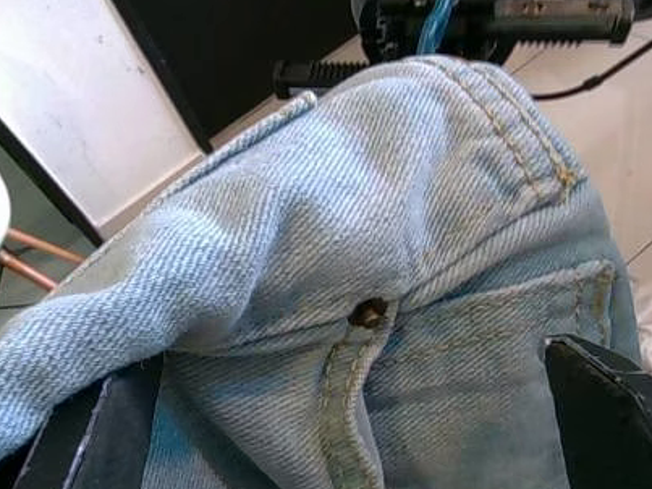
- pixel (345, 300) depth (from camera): 10.5 centimetres
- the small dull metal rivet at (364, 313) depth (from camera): 10.9 centimetres
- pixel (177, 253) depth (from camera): 8.8 centimetres
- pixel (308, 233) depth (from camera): 10.6 centimetres
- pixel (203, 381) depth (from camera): 10.5 centimetres
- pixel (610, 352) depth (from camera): 9.9 centimetres
